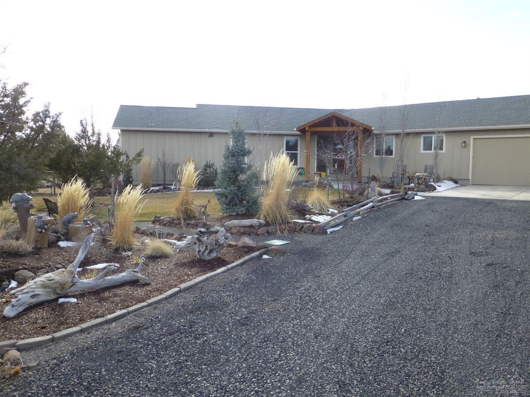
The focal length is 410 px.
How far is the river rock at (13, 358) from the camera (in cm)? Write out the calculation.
Edge pixels: (2, 360), (21, 360)
Real span ≈ 15.0 cm
Span in pixels = 21 - 2 = 19 px
Depth = focal length × real span / span in pixels = 410 × 15.0 / 19 = 323.7 cm
